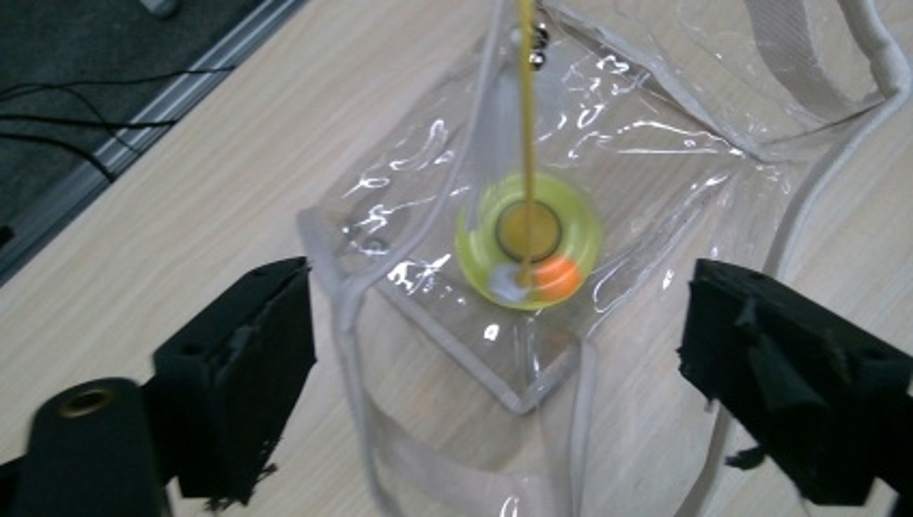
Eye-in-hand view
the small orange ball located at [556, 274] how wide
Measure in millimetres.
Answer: Looks like 26 millimetres.
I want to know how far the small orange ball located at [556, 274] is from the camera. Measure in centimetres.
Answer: Roughly 27.1 centimetres.
